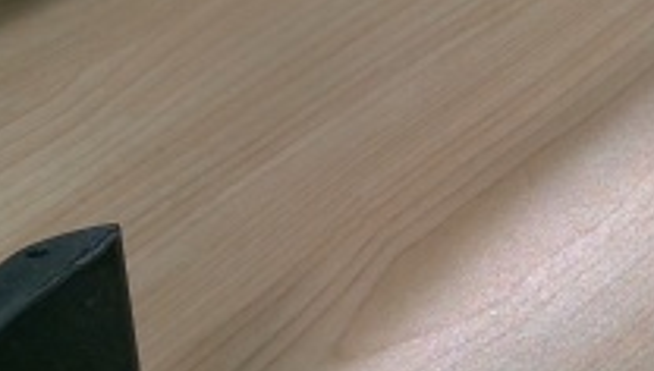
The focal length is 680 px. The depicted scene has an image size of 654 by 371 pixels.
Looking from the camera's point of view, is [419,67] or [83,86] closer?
[419,67]

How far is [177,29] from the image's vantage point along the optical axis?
0.210 meters

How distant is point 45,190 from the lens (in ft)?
0.579

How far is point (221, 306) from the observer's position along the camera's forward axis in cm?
13.8

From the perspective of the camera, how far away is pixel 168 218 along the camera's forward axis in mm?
159

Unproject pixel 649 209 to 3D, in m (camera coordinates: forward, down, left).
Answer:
(0.126, 0.005, -0.062)

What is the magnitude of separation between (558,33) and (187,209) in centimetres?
9.9

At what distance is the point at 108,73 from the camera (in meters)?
0.204

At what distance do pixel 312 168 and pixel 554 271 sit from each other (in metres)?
0.060

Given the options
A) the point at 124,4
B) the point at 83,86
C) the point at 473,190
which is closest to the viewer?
the point at 473,190

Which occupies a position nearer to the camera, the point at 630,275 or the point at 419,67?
the point at 630,275

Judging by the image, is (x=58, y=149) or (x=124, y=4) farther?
(x=124, y=4)

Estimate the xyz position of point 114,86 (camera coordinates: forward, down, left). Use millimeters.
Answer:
(198, -28, 59)

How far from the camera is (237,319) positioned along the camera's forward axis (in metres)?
0.136

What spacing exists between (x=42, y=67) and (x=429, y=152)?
128 millimetres

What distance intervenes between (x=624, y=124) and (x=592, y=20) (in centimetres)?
3.7

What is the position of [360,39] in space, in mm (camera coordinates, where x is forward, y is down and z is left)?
(184, -39, -9)

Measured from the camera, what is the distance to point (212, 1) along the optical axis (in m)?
0.215

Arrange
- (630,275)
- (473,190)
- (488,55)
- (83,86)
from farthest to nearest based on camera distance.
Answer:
(83,86) > (488,55) > (473,190) > (630,275)

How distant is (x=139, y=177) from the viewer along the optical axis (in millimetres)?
170

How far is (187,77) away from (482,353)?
0.116 meters

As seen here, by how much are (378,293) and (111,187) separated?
0.252 feet

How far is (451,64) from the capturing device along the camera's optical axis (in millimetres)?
168
